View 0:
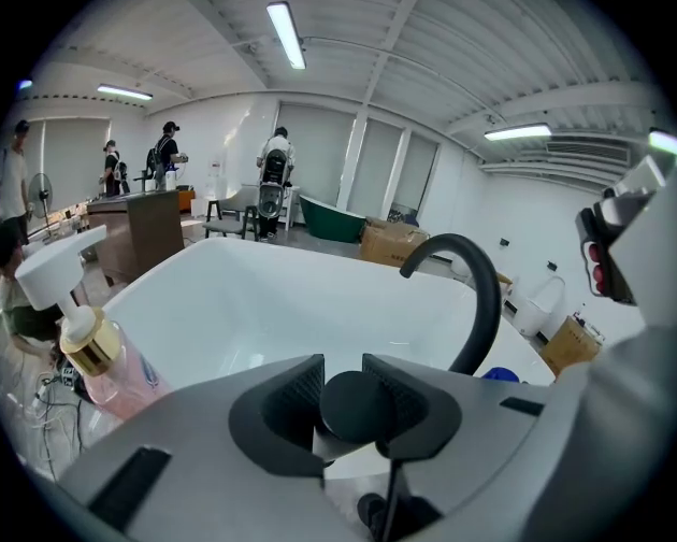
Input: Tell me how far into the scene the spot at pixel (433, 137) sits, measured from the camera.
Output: Approximately 2.67 meters
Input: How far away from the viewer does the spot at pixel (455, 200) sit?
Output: Approximately 3.25 meters
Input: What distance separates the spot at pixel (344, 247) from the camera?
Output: Approximately 2.87 meters
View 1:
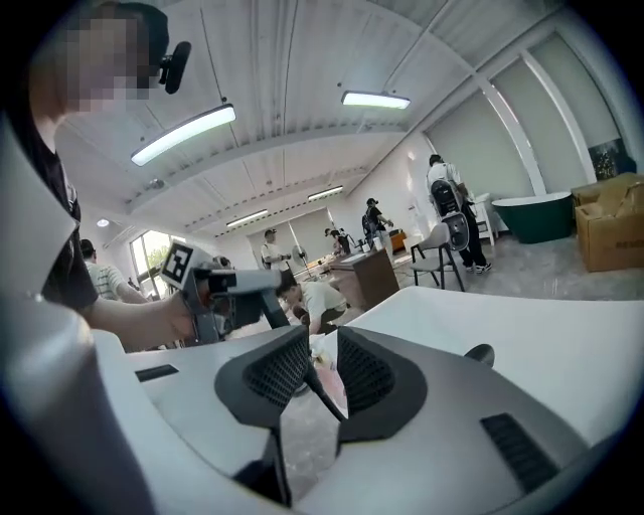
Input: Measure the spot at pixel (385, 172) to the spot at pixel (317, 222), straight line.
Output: Approximately 2.83 meters
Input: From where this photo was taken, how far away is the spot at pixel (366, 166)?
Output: Approximately 4.47 meters
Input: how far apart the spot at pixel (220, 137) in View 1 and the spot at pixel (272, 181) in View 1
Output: Approximately 1.85 meters
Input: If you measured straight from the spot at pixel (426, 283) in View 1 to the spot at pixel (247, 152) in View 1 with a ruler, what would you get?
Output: Approximately 3.34 meters
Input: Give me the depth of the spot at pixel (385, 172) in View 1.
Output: Approximately 4.09 meters
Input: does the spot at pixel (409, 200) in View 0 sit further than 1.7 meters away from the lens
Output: Yep
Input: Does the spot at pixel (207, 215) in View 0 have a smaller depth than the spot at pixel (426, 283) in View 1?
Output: Yep
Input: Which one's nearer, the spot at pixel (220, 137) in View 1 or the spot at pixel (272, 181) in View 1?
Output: The spot at pixel (220, 137) in View 1
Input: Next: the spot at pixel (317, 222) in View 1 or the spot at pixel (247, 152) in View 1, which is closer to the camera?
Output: The spot at pixel (247, 152) in View 1
